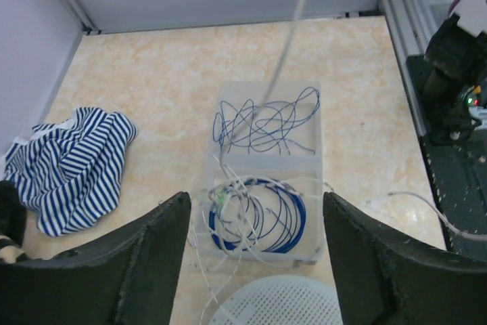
For someone being photographed and looking back at this camera, is the striped cloth near [62, 167] on their left or right?
right
Dragging the striped cloth near [62, 167] to the left in the image: toward the centre or away from the centre?
away from the centre
